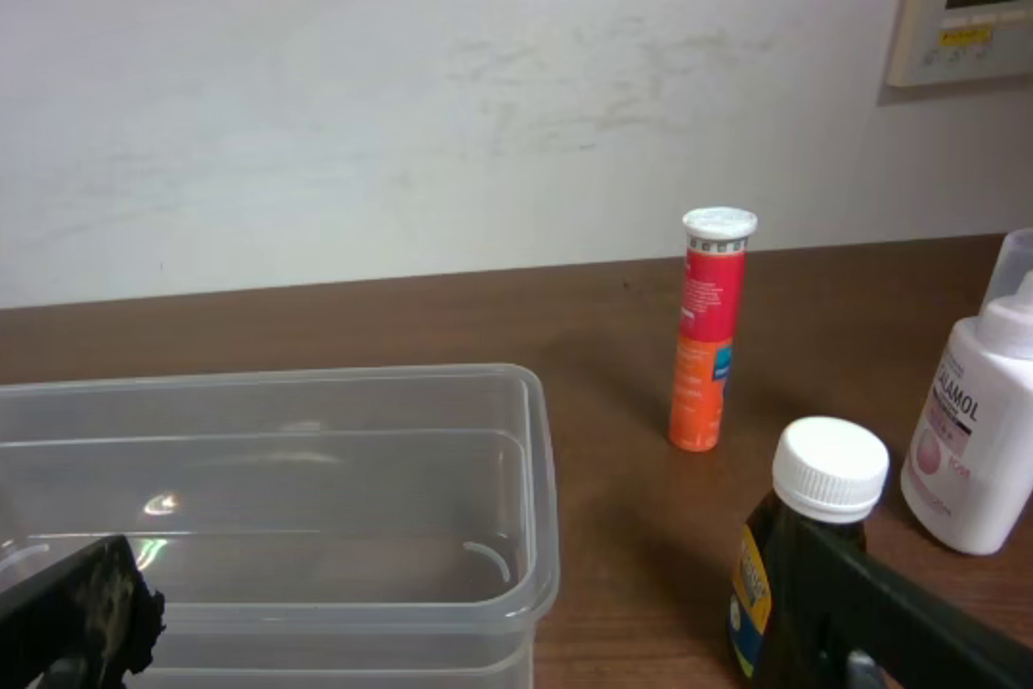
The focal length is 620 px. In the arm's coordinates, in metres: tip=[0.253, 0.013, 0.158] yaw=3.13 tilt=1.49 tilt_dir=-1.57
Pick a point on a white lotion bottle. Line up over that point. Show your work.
White lotion bottle: at (984, 437)
Where the gripper would land: below the image
Offset right in the image ≈ 0.217 m
Offset up in the image ≈ 0.141 m
Image right, in the arm's axes = (cos(yaw), sin(yaw)) = (cos(3.13), sin(3.13)) = (-1.000, 0.012)
Image up, in the arm's axes = (-sin(yaw), cos(yaw)) = (-0.012, -1.000)
Move = offset right * image right + offset up * image up = 0.217 * (-1.000, 0.012) + 0.141 * (-0.012, -1.000) = (-0.219, -0.138) m
New position = tip + move = (0.253, 0.013) + (-0.219, -0.138) = (0.034, -0.125) m
Length of the move = sqrt((-0.219)^2 + (-0.138)^2) = 0.259 m
Lined up before the move (within 0.02 m)? 0.259 >= 0.02, so no
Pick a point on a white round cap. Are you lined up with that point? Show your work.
White round cap: at (831, 458)
Where the gripper would land: below the image
Offset right in the image ≈ 0.115 m
Offset up in the image ≈ 0.083 m
Image right, in the arm's axes = (cos(yaw), sin(yaw)) = (cos(3.13), sin(3.13)) = (-1.000, 0.012)
Image up, in the arm's axes = (-sin(yaw), cos(yaw)) = (-0.012, -1.000)
Move = offset right * image right + offset up * image up = 0.115 * (-1.000, 0.012) + 0.083 * (-0.012, -1.000) = (-0.116, -0.082) m
New position = tip + move = (0.253, 0.013) + (-0.116, -0.082) = (0.137, -0.069) m
Length of the move = sqrt((-0.116)^2 + (-0.082)^2) = 0.142 m
Lined up (within 0.02 m)? 0.142 >= 0.02, so no
